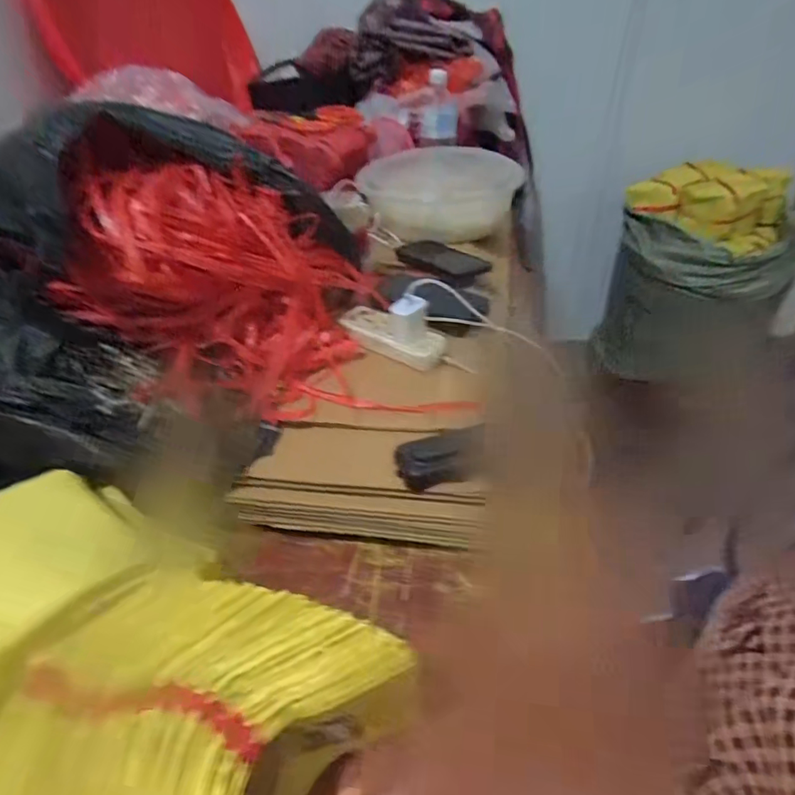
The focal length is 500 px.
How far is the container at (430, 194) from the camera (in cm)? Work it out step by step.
Edge pixels: (354, 180), (525, 180)
Actual span ≈ 30.9 cm
Apparent span = 525 - 354 = 171 px
Depth = focal length · actual span / apparent span = 500 · 30.9 / 171 = 90.4 cm
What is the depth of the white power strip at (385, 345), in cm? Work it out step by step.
Edge pixels: (341, 318), (442, 358)
Actual span ≈ 13.5 cm
Apparent span = √((442 - 341)² + (358 - 318)²) = 109 px
Depth = focal length · actual span / apparent span = 500 · 13.5 / 109 = 61.9 cm
